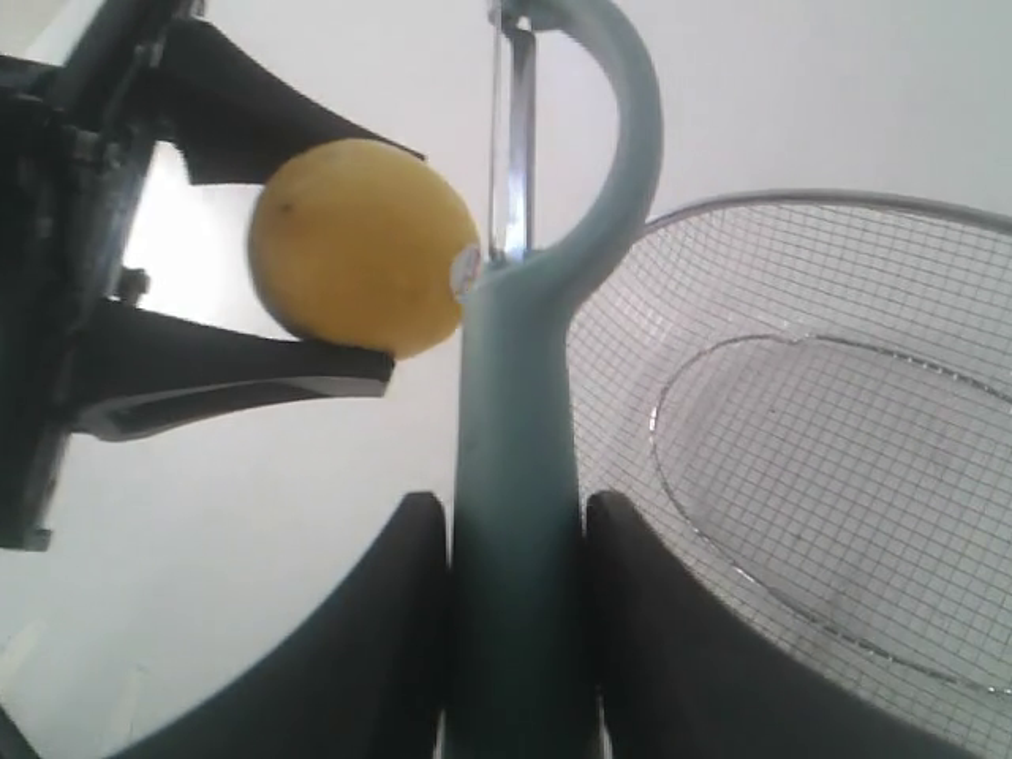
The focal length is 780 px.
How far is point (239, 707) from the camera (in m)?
0.067
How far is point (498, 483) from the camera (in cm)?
10.4
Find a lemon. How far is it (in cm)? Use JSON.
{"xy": [359, 230], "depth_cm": 18.2}
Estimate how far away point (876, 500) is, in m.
0.344
